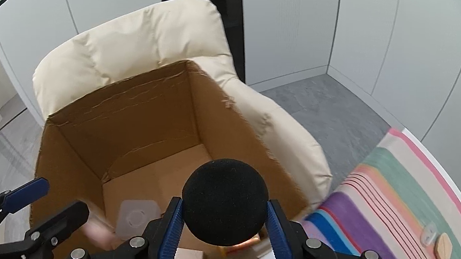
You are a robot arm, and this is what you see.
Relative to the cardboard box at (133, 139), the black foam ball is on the right in the image.
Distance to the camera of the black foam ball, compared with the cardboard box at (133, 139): closer.
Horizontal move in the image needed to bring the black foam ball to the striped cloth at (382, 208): right.
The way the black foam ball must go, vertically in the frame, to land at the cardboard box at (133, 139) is up.
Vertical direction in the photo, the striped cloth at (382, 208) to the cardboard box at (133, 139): up.
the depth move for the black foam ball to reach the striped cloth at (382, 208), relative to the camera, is farther
